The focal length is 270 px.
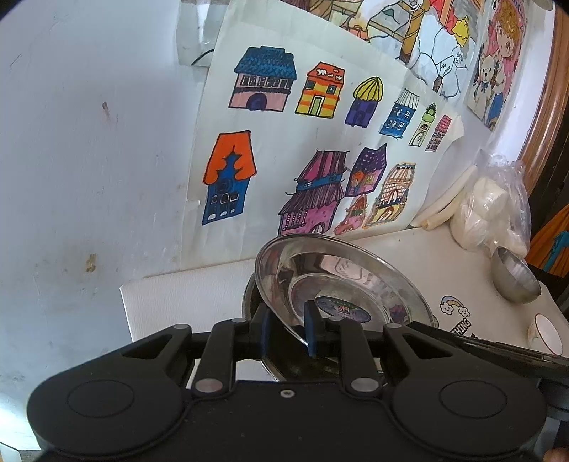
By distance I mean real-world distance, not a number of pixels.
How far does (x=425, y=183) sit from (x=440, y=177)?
2.27 inches

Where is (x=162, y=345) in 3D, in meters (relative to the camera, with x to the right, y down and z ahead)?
(-0.044, 0.035, 0.081)

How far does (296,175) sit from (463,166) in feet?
1.348

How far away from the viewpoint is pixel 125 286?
19.1 cm

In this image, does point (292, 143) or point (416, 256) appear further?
point (416, 256)

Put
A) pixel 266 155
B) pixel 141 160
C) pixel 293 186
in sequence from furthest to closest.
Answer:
pixel 293 186, pixel 266 155, pixel 141 160

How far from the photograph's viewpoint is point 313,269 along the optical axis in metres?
0.223

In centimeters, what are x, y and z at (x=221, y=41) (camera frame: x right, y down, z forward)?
(-4.1, -12.7, 12.5)

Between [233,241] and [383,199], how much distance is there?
0.212 m

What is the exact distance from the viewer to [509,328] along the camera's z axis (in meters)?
0.292

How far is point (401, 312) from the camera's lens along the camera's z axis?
0.699 ft

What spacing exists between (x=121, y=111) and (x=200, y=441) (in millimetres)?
169

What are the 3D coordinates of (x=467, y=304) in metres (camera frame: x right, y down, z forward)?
(0.257, 0.084, 0.311)

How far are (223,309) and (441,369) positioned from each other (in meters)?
0.182

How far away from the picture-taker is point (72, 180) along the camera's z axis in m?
0.130

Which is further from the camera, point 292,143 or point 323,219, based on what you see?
point 323,219

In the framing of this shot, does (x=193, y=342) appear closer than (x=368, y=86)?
Yes

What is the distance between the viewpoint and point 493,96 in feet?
1.125

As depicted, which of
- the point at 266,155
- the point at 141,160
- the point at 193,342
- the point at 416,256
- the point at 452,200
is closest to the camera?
the point at 193,342

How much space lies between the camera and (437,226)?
17.86 inches

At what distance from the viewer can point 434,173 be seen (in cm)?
38.6

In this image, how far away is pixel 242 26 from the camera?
0.124 metres

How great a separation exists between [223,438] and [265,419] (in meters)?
0.010
